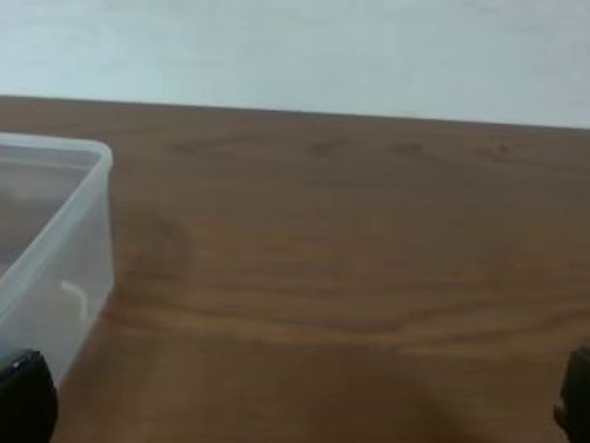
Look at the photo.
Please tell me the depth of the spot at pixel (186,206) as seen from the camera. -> 44.3 centimetres
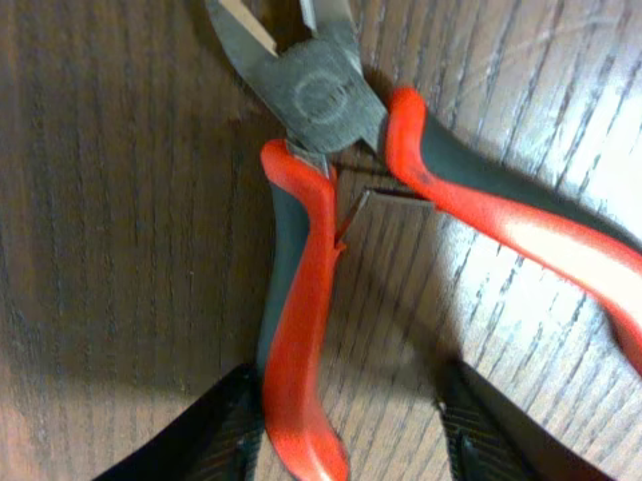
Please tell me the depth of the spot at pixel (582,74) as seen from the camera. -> 6.5 centimetres
